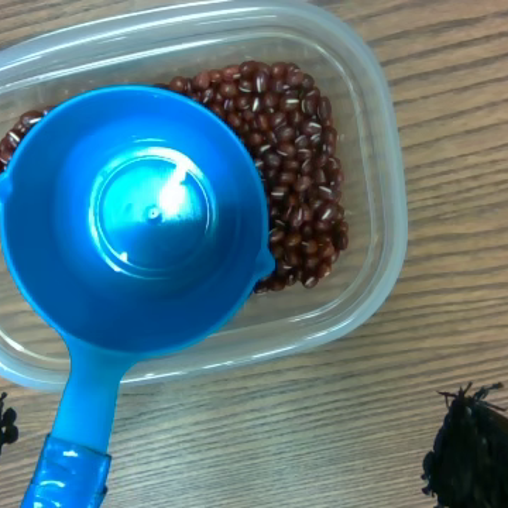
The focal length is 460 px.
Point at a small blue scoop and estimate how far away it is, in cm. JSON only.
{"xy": [129, 195], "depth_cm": 18.1}
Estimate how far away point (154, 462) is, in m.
0.25
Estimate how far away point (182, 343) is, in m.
0.15
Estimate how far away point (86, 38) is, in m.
0.14
